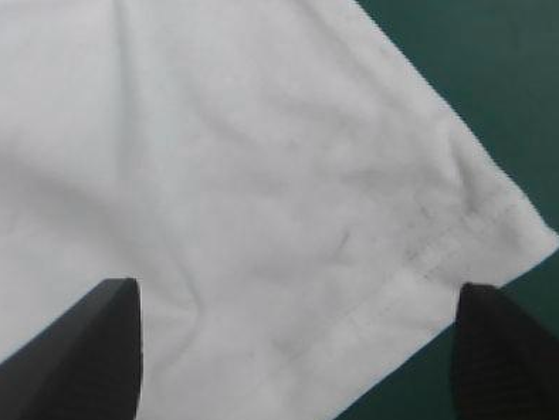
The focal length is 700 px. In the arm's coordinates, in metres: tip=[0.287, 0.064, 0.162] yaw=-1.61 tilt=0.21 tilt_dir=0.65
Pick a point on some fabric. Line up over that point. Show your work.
Fabric: pixel (107, 74)
Where the gripper would land: (331, 204)
Offset right in the picture ≈ -0.064 m
Offset up in the picture ≈ 0.036 m
Picture right, in the arm's axes = (cos(yaw), sin(yaw)) = (cos(-1.61), sin(-1.61)) = (-0.039, -0.999)
Picture up, in the arm's axes = (-sin(yaw), cos(yaw)) = (0.999, -0.039)
Move = offset right × picture right + offset up × picture up = -0.064 × (-0.039, -0.999) + 0.036 × (0.999, -0.039) = (0.038, 0.063) m
Target = tip + move = (0.287, 0.064) + (0.038, 0.063) = (0.325, 0.127) m
Distance to move = √(0.038² + 0.063²) = 0.074 m
Lined up already (within 0.02 m)? 0.074 ≥ 0.02, so no
